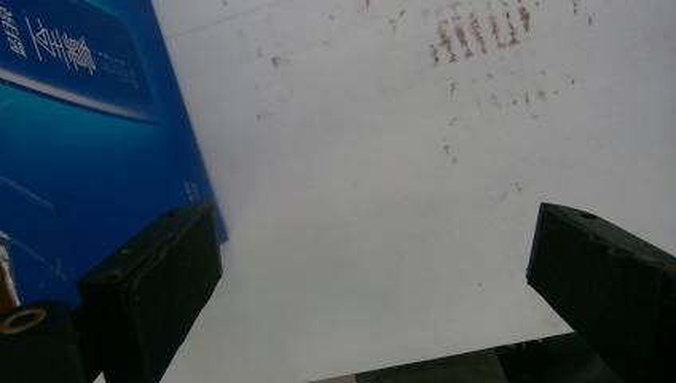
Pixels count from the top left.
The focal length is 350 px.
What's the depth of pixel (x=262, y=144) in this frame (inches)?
about 10.6in
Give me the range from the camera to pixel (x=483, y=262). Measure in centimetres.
about 26.5cm
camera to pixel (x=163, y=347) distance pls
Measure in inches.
about 2.9in
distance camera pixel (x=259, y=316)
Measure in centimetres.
about 28.7cm
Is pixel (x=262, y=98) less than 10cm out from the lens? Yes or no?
no
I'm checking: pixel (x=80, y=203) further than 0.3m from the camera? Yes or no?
no
